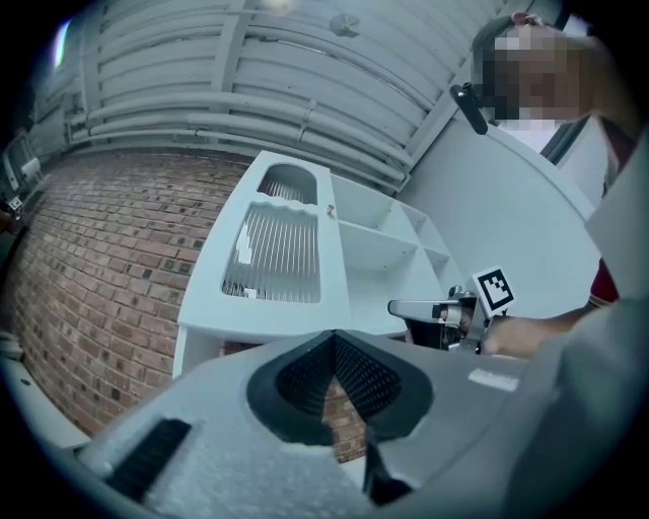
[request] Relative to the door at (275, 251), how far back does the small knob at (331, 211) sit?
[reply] 4.5 in
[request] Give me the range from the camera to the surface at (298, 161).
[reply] 22.1 in
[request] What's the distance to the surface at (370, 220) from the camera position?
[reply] 33.7 in
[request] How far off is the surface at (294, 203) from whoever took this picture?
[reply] 16.0 in
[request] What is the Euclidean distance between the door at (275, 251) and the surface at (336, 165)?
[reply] 45.0 in
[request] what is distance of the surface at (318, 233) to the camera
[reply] 15.0 in
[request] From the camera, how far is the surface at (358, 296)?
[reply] 24.4 in
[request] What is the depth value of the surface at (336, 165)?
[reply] 45.5 in
